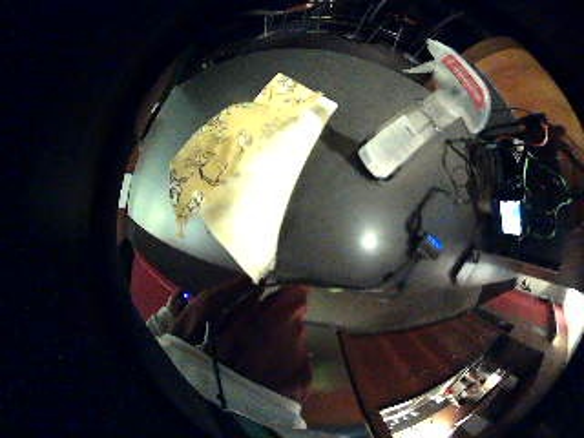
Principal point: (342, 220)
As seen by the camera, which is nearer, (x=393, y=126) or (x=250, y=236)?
(x=393, y=126)

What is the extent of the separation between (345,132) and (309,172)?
4.49 inches

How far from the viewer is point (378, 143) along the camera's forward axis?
0.192 meters

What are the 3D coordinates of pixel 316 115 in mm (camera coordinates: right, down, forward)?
(-49, -198, 234)

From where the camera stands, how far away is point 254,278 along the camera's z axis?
9.46 inches

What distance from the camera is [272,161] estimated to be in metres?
0.222

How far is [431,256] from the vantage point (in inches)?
11.72

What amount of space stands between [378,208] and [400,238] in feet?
0.270

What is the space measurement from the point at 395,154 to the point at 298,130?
169mm

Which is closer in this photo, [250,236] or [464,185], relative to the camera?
[250,236]

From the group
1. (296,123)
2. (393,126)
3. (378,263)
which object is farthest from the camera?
(378,263)

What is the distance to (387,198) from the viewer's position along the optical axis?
0.297 metres

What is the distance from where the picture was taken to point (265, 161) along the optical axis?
8.64 inches

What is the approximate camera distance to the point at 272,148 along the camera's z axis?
0.710 ft

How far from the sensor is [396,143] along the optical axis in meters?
0.165

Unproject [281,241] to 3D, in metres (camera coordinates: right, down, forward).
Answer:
(-0.112, 0.039, 0.262)

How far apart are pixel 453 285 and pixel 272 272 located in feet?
1.699

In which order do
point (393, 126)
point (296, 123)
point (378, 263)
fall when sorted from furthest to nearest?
point (378, 263) > point (296, 123) > point (393, 126)

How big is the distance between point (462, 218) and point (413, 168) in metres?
0.232

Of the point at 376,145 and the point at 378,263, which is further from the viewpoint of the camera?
the point at 378,263

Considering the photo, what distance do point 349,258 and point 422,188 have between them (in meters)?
0.230

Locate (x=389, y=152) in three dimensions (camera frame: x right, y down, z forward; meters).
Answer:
(0.065, -0.095, 0.187)

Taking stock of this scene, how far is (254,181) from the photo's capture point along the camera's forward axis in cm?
22.4
